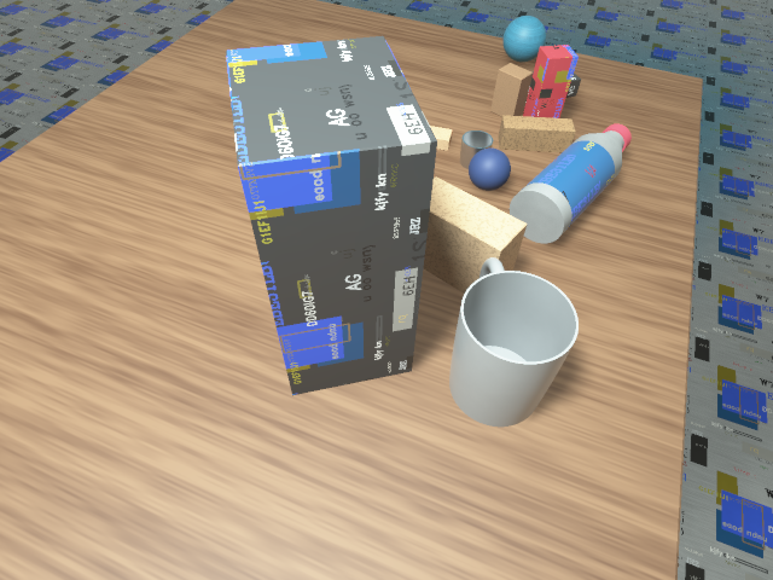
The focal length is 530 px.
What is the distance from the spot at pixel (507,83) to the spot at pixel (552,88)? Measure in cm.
5.7 cm
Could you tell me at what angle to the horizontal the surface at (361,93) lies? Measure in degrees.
0°
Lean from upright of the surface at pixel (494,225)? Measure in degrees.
90°
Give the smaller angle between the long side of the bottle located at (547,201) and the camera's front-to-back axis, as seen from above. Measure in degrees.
39°
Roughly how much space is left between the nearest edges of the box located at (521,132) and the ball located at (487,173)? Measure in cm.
4.8 cm
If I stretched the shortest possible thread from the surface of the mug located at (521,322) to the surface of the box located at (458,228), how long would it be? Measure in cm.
0.5 cm
